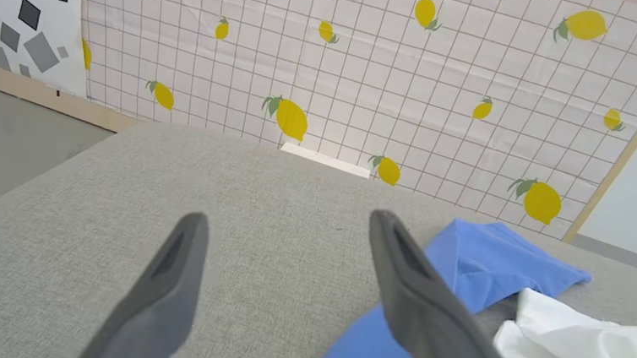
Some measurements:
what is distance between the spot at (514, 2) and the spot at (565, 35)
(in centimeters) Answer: 11.3 centimeters
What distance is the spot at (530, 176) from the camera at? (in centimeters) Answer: 93.3 centimeters
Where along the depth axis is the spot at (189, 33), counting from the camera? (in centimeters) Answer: 93.4 centimeters
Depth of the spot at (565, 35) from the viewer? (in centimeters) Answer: 80.8 centimeters
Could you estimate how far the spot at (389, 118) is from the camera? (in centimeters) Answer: 93.6 centimeters
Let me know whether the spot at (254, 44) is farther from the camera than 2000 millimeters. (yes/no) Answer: No
